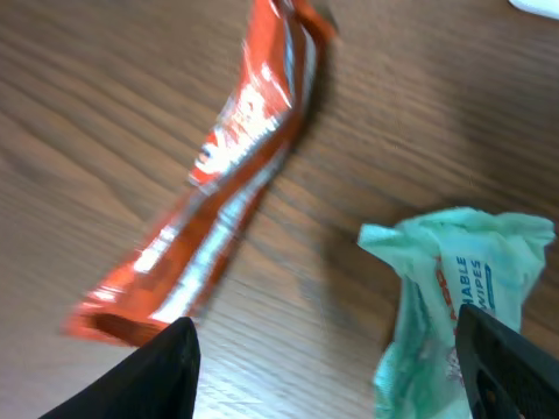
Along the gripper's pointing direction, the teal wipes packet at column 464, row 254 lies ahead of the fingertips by four centimetres.
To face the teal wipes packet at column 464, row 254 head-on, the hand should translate five centimetres to the right and zero centimetres up.
